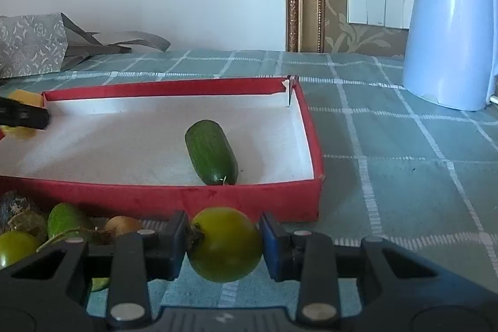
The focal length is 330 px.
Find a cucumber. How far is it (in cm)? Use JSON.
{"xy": [210, 150], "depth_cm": 24.5}
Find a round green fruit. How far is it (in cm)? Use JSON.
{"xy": [224, 251], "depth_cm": 11.6}
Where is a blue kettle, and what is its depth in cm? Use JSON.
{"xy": [453, 61], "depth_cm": 35.4}
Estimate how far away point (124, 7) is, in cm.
80.5
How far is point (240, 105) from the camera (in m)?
0.37
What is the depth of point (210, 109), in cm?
36.7
